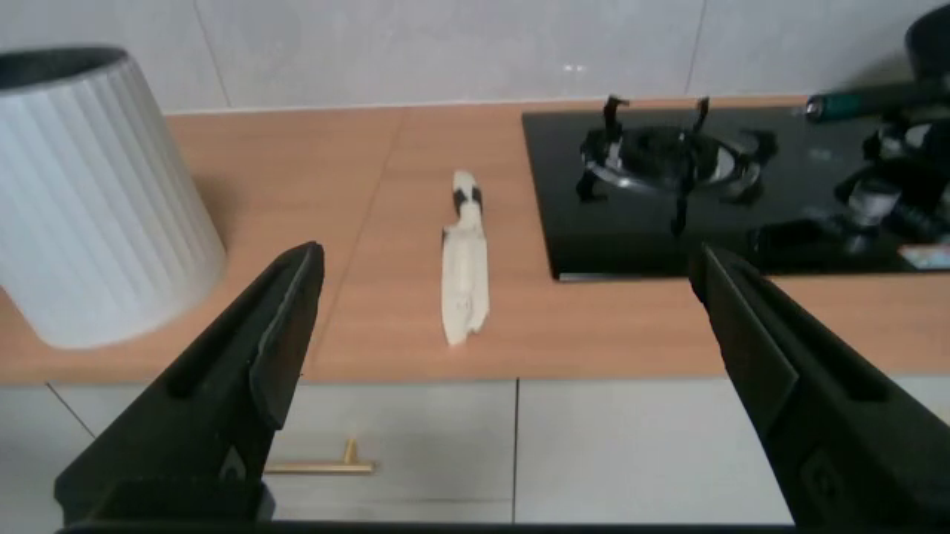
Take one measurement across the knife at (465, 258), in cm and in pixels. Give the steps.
Actual size ≈ 3.9 cm
Edges: (443, 258), (486, 258)
Size in pixels = 486 - 443 = 43 px
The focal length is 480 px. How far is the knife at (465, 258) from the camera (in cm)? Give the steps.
Depth = focal length × actual size / size in pixels = 480 × 3.9 / 43 = 43.5 cm
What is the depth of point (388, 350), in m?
0.384
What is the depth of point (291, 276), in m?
0.109
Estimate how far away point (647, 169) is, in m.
0.548
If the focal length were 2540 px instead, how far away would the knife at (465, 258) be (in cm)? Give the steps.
Depth = focal length × actual size / size in pixels = 2540 × 3.9 / 43 = 230.4 cm
